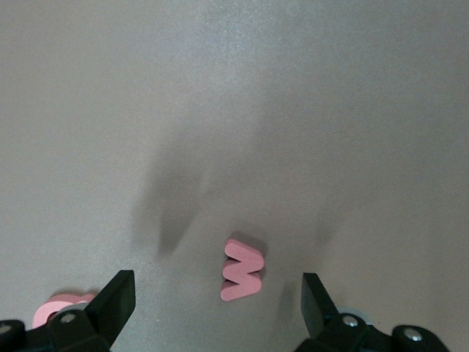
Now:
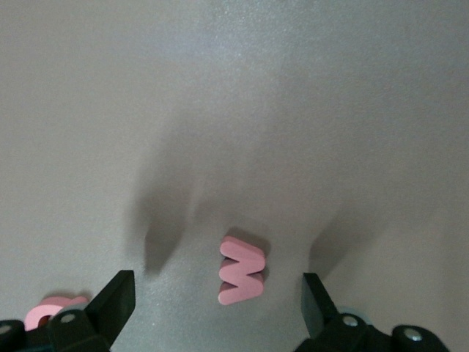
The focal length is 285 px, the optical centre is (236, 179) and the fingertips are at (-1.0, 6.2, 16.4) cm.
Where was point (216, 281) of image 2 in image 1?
[218, 279]
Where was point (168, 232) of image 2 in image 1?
[172, 231]
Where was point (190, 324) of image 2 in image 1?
[192, 320]
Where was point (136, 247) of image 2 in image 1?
[140, 246]
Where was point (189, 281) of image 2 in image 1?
[192, 278]
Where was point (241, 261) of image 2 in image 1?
[242, 261]
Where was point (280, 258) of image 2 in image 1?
[276, 259]
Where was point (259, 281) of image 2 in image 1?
[258, 279]
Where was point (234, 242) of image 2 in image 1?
[236, 244]
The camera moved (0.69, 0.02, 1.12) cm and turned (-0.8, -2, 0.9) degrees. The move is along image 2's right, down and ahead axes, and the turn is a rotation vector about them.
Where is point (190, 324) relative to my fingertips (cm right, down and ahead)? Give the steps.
Match in image 1: (192, 320)
Lens distortion: small
Without the rotation = (192, 320) rotated by (0.8, 2, -0.9) degrees = (205, 315)
Shift in x = 205 - 190 = 15 px
Pixels from centre = 205 - 236 = -31 px
Depth = (focal length * move right - pixels from centre * move ahead) / shift = (285 * 0.69 - (-31) * 1.12) / 15 = (196.65 - (-34.72)) / 15 = 231.37 / 15 = 15.4 cm
Right of the camera = (x - centre x) * depth / focal length = (190 - 236) * 15.4 / 285 = -2.5 cm
Down from the camera = (y - centre y) * depth / focal length = (324 - 179) * 15.4 / 285 = 7.8 cm
Offset = (right, down, depth) - fingertips = (-2.5, 7.8, 15.4) - (-1.0, 6.2, 16.4) = (-1.5, 1.6, -1.0) cm
Would the fingertips close on that exact spot? maybe
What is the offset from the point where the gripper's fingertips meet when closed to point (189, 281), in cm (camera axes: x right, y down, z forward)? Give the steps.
Match in image 1: (192, 278)
Lens distortion: small
Without the rotation = (192, 278) rotated by (0.8, 2, -0.9) degrees = (204, 274)
Shift in x = 204 - 189 = 15 px
Pixels from centre = 204 - 236 = -32 px
Depth = (focal length * move right - pixels from centre * move ahead) / shift = (285 * 0.69 - (-32) * 1.12) / 15 = (196.65 - (-35.84)) / 15 = 232.49 / 15 = 15.5 cm
Right of the camera = (x - centre x) * depth / focal length = (189 - 236) * 15.5 / 285 = -2.6 cm
Down from the camera = (y - centre y) * depth / focal length = (281 - 179) * 15.5 / 285 = 5.5 cm
Offset = (right, down, depth) - fingertips = (-2.6, 5.5, 15.5) - (-1.0, 6.2, 16.4) = (-1.6, -0.7, -0.9) cm
Would the fingertips close on that exact spot? yes
